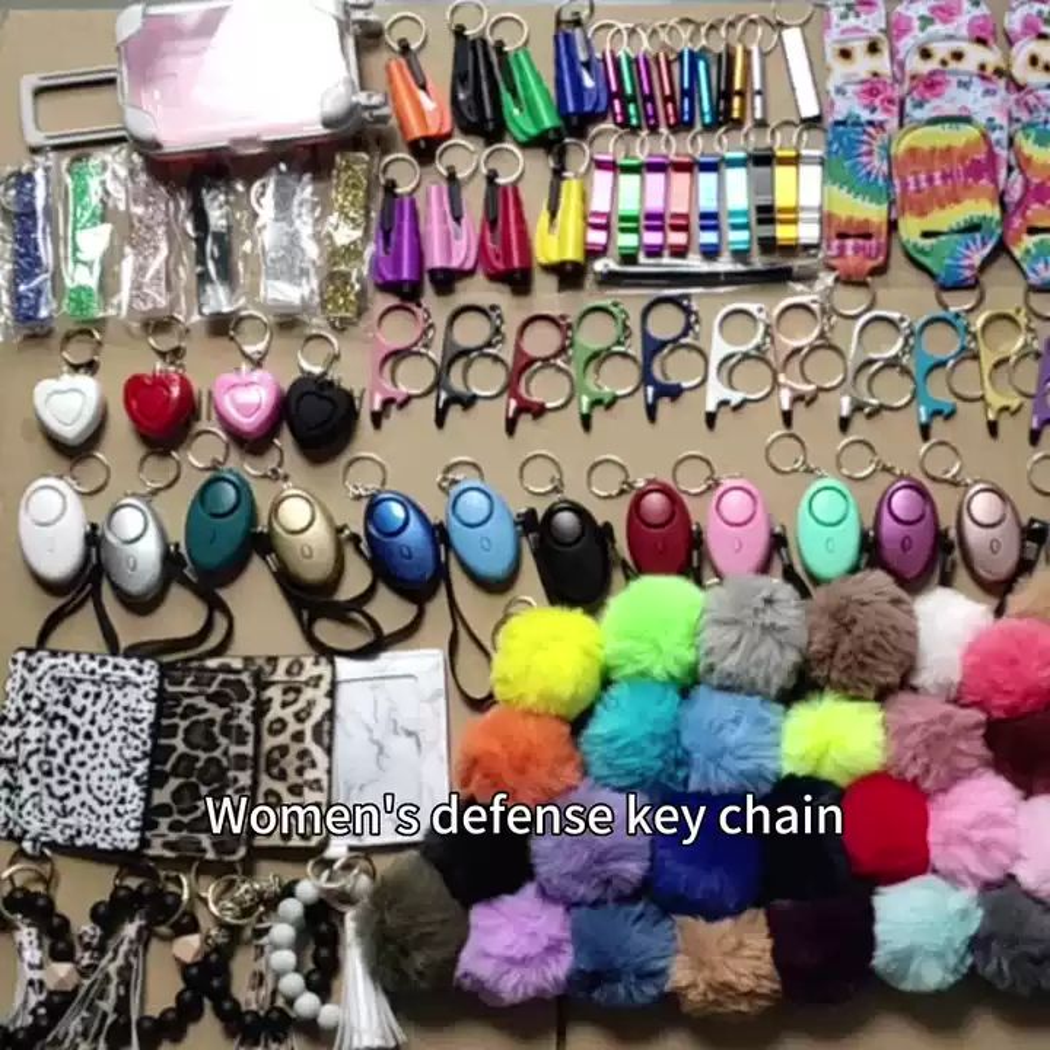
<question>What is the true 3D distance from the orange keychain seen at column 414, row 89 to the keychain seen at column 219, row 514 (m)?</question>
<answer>~0.29 m</answer>
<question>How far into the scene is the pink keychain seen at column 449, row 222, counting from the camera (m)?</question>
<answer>~1.45 m</answer>
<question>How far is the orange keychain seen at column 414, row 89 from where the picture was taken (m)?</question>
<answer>~1.47 m</answer>
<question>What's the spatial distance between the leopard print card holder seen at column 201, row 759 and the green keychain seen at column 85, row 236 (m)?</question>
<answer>~0.34 m</answer>
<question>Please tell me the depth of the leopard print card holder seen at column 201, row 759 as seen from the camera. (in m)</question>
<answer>~1.37 m</answer>
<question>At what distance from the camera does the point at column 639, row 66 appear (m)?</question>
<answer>~1.48 m</answer>
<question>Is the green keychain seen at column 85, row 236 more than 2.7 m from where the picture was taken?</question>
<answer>nope</answer>
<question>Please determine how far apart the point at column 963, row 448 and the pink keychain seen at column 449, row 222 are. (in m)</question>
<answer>~0.34 m</answer>
